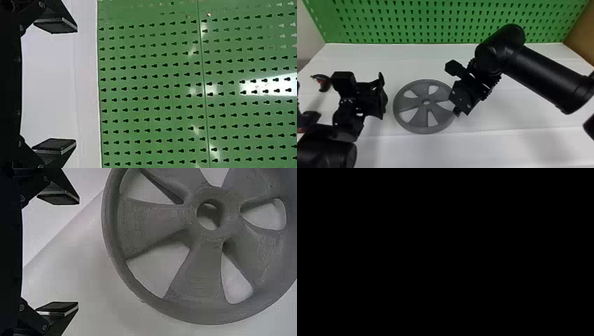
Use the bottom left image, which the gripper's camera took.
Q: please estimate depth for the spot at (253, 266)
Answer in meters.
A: 0.235
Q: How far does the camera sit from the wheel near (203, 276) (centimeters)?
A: 22.0
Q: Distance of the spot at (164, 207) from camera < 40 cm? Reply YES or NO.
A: YES.
